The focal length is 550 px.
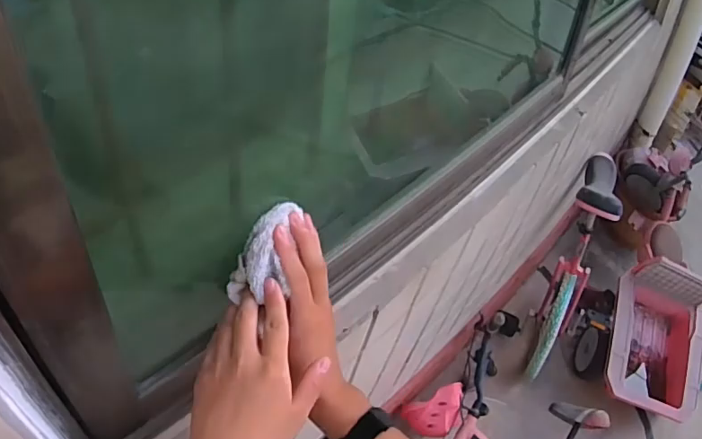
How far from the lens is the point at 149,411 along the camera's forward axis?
19.33 inches

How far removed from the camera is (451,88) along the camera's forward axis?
2.18m

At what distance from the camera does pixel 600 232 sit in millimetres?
2411

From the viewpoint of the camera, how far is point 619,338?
5.596 ft

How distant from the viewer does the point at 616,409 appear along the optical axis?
1936 mm

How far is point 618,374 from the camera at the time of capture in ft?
5.39

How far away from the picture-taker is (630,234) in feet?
7.20
